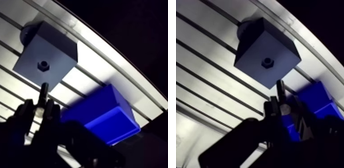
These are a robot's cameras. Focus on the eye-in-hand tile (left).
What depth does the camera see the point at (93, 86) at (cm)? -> approximately 36.8 centimetres
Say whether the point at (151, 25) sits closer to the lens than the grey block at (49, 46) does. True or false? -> false
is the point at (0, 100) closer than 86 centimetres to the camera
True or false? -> true
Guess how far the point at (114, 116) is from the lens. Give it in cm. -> approximately 42.0 centimetres
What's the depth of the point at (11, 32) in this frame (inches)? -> approximately 11.2 inches
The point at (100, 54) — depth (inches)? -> approximately 13.1 inches
